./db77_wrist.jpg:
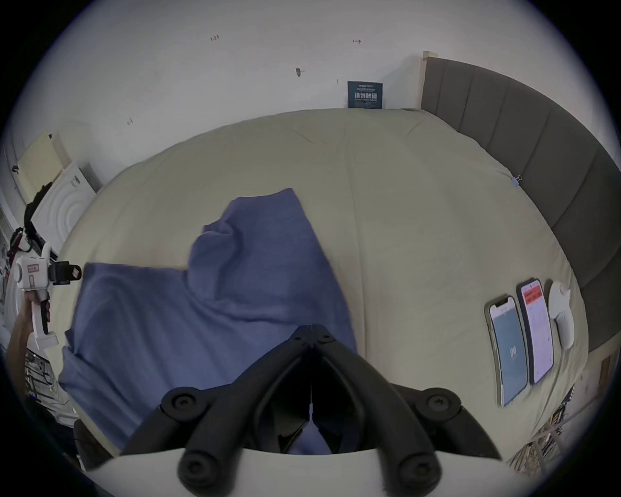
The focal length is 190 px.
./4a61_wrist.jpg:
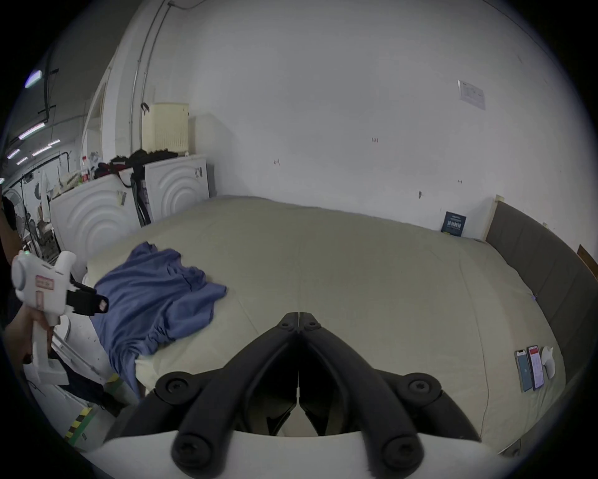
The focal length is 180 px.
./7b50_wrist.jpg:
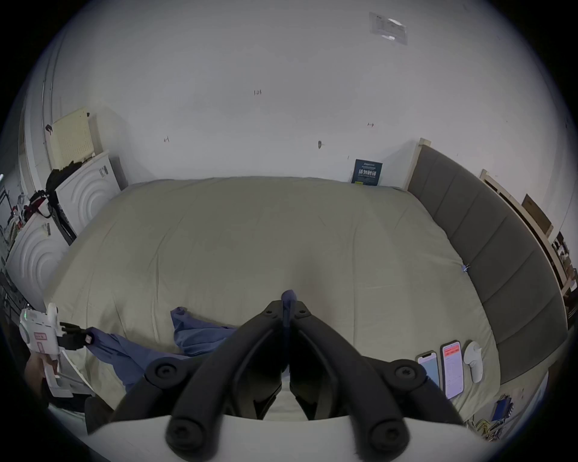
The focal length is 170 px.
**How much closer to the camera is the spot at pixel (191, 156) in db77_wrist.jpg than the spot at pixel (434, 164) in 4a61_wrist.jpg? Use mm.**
330 millimeters

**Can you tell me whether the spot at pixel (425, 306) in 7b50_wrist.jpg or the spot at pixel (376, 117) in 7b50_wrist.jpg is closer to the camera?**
the spot at pixel (425, 306) in 7b50_wrist.jpg

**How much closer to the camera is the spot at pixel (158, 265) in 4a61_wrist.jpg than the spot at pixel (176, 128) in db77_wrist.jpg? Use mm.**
205 millimeters

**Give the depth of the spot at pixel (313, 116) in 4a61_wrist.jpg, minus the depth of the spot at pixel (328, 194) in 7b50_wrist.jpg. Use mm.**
176 millimeters

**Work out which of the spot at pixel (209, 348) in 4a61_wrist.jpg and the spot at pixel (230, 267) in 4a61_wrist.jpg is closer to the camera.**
the spot at pixel (209, 348) in 4a61_wrist.jpg

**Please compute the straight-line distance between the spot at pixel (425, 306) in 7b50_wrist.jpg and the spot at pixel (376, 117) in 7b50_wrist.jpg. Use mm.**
around 905 millimeters

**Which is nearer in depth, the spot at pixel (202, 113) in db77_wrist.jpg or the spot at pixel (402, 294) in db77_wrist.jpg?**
the spot at pixel (402, 294) in db77_wrist.jpg

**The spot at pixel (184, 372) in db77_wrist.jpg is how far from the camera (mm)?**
around 147 millimeters

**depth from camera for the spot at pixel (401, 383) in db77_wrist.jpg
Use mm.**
around 133 millimeters

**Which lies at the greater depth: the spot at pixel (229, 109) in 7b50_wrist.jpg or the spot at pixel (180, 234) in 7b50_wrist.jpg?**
the spot at pixel (229, 109) in 7b50_wrist.jpg

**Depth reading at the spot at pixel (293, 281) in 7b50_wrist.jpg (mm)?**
around 426 millimeters

